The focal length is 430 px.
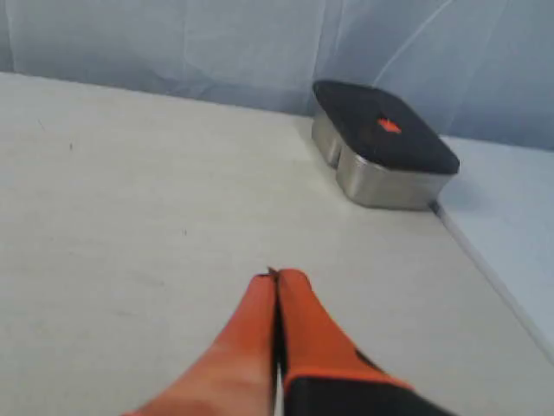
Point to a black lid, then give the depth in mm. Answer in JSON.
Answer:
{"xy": [381, 142], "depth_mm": 509}

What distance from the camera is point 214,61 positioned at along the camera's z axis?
67.6 cm

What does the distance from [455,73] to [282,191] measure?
455 millimetres

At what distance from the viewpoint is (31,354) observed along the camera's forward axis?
27.6cm

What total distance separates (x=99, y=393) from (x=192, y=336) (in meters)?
0.07

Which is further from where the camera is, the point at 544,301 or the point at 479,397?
the point at 544,301

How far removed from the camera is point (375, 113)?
1.920 ft

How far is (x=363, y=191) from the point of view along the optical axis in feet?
1.66

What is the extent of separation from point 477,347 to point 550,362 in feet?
0.23

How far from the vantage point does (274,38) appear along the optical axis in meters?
0.67

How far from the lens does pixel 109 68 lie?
2.151 feet

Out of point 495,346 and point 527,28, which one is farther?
point 527,28

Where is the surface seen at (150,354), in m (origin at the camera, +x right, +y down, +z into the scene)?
(-0.086, 0.113, 0.295)

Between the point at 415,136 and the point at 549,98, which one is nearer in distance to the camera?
the point at 415,136

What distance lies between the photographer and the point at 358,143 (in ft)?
1.64

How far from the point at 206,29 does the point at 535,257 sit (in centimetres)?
54.0

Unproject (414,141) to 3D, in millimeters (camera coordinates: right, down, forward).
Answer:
(173, -60, 535)

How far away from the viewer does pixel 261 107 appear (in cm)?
72.7
